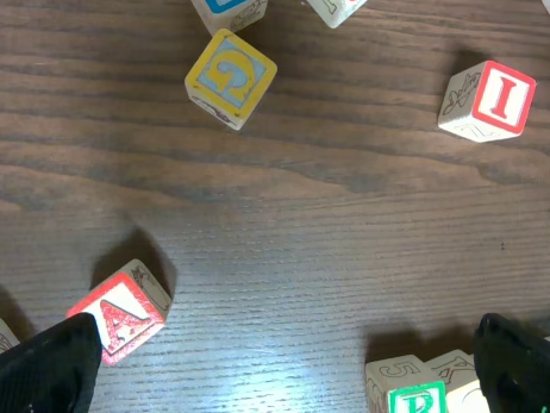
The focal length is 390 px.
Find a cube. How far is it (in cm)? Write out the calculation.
Pixel: (491, 91)
Endpoints: (448, 89), (526, 115)
Size in the image = √((526 − 448)² + (115 − 89)²) = 82 px
True size ≈ 4.0 cm
Depth = focal length × true size / size in the image = 390 × 4.0 / 82 = 19.0 cm
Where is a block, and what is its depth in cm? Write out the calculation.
Pixel: (231, 74)
Endpoints: (200, 58), (258, 99)
Size in the image = √((258 − 200)² + (99 − 58)²) = 71 px
True size ≈ 3.0 cm
Depth = focal length × true size / size in the image = 390 × 3.0 / 71 = 16.5 cm
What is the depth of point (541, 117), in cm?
22.8
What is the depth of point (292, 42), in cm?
20.1
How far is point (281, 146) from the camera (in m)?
0.202
